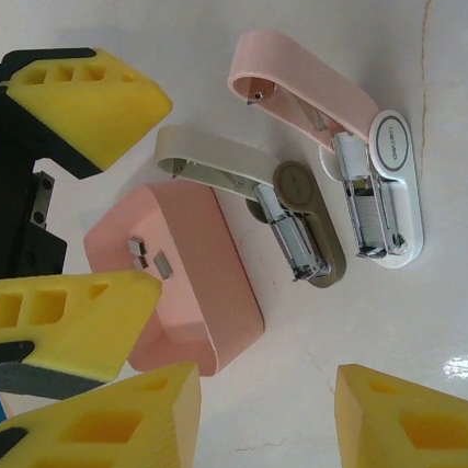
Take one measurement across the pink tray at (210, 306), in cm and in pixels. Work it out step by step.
True size ~ 13.1 cm
Opposite edges: (136, 187), (210, 376)
Size in pixels = sqrt((210 - 136)**2 + (376 - 187)**2) = 203 px
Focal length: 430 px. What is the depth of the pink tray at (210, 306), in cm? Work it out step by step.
Depth = focal length * true size / size in pixels = 430 * 13.1 / 203 = 27.7 cm
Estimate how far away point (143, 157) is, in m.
0.350
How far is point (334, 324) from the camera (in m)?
0.234
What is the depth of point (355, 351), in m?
0.228
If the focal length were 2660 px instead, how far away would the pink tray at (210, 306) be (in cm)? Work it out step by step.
Depth = focal length * true size / size in pixels = 2660 * 13.1 / 203 = 171.7 cm
